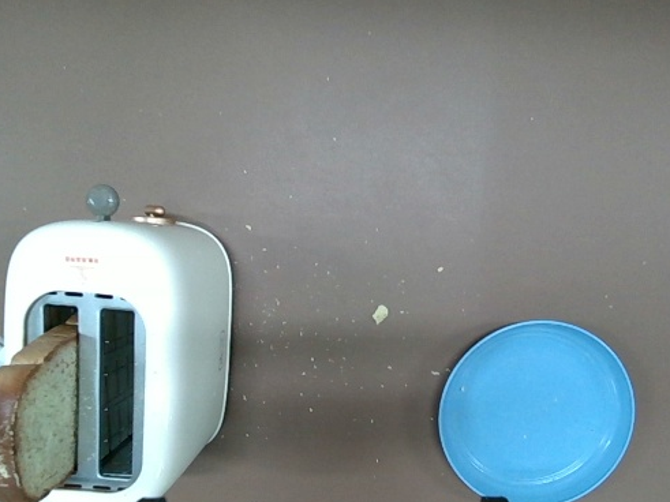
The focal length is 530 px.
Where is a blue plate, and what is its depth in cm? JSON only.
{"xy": [538, 399], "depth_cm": 54.4}
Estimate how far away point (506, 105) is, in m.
0.511
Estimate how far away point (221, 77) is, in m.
0.508
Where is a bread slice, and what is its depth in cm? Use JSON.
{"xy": [32, 399], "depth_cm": 33.2}
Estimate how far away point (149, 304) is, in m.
0.375
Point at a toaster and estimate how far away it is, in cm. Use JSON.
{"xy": [143, 283], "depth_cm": 37.3}
